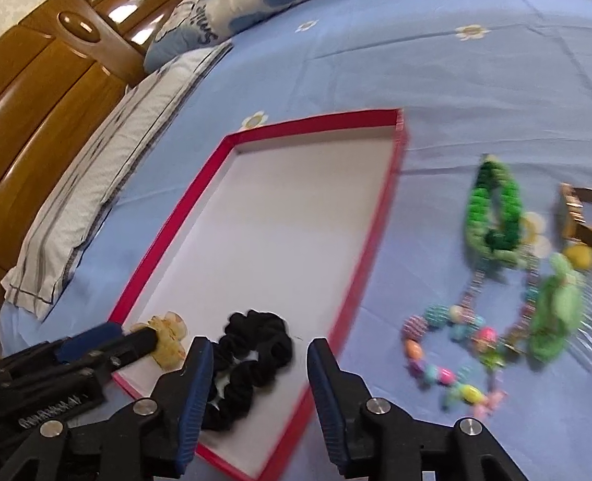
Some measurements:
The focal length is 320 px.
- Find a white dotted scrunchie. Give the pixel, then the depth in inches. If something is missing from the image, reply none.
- none
- Give a pixel on a green scrunchie, and its distance along the optical axis in inches. If something is missing from the image, reply none.
- (493, 206), 6.8 inches
- please estimate depth for the spot at pixel (508, 184)
Measure in inches.
- about 6.7 inches
- From the camera's viewpoint, is the spot at pixel (93, 175) closer in than the spot at pixel (417, 194)? (yes/no)
- no
